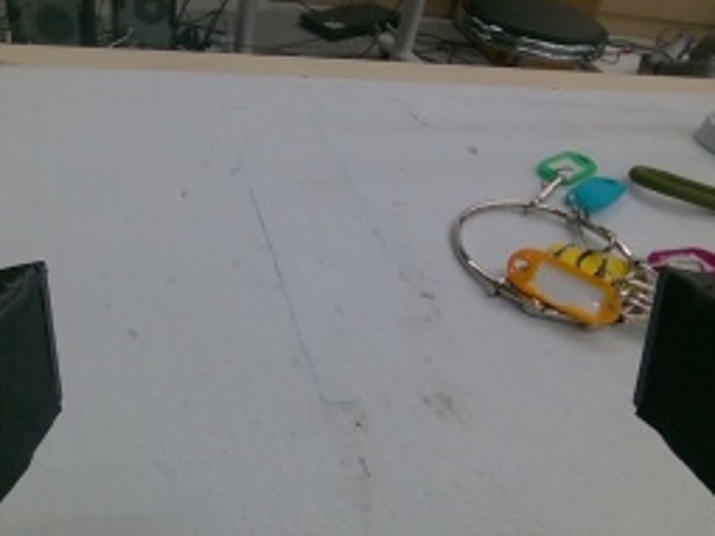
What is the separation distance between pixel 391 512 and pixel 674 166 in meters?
0.33

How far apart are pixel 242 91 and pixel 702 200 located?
27.7cm

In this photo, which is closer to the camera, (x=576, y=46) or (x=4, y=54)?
(x=4, y=54)

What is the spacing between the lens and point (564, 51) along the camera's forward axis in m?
1.26

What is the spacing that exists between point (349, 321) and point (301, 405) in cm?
4.7

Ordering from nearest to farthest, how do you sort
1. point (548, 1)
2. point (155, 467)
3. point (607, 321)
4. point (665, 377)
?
point (665, 377) < point (155, 467) < point (607, 321) < point (548, 1)

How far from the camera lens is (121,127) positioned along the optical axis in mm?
313

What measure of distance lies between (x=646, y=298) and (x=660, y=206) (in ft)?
0.36

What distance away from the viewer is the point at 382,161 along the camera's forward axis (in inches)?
13.56

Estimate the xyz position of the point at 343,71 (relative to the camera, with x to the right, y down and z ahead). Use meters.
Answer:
(-0.011, -0.146, 0.453)

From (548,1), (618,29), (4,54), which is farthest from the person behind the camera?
(618,29)

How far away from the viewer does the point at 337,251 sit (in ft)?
0.90

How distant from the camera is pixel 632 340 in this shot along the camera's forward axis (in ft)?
0.89

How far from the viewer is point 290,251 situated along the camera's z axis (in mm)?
267

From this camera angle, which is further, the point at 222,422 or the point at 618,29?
the point at 618,29

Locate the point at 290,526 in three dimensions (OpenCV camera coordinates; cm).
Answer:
(-2.0, 7.4, 17.5)

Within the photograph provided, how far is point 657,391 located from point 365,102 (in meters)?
0.33

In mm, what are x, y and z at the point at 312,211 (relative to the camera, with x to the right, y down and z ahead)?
(-22, -27, 293)

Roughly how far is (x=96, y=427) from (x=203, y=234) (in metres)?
0.10

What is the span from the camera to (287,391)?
0.21 metres

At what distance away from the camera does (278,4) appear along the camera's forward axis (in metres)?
2.42

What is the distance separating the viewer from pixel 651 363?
0.10 m
